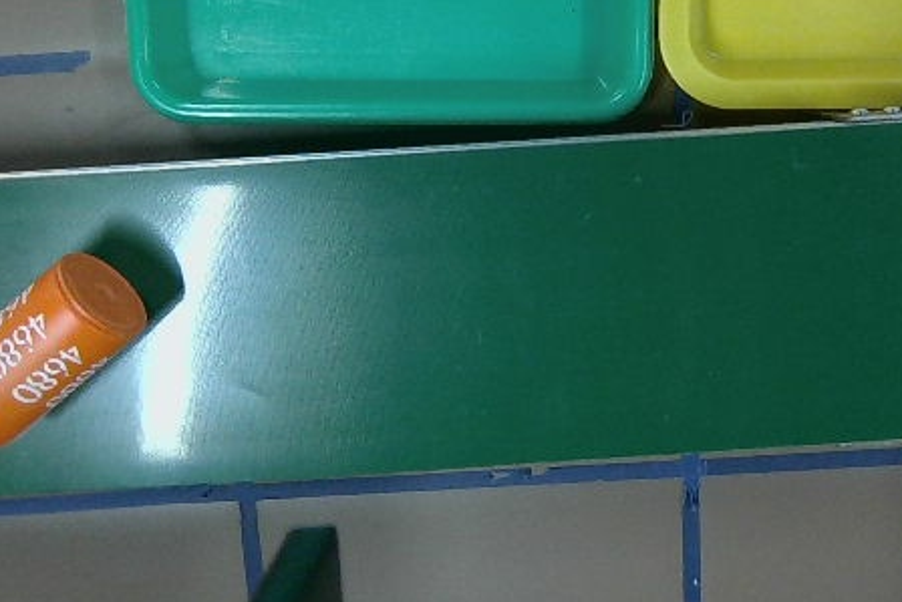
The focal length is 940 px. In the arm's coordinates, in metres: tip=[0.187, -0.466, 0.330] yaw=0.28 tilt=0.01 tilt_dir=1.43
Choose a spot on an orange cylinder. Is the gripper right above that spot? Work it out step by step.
Orange cylinder: at (77, 315)
Where the gripper would land: (574, 276)
Offset right in the picture ≈ -0.213 m
Offset up in the picture ≈ -0.007 m
Picture right, in the arm's axes = (cos(yaw), sin(yaw)) = (cos(0.28), sin(0.28)) = (0.961, 0.276)
Picture up, in the arm's axes = (-sin(yaw), cos(yaw)) = (-0.276, 0.961)
Move = offset right * picture right + offset up * picture up = -0.213 * (0.961, 0.276) + (-0.007) * (-0.276, 0.961) = (-0.203, -0.066) m
New position = tip + move = (0.187, -0.466) + (-0.203, -0.066) = (-0.016, -0.532) m
Length of the move = sqrt((-0.203)^2 + (-0.066)^2) = 0.213 m
Lined up (within 0.02 m)? 0.213 >= 0.02, so no
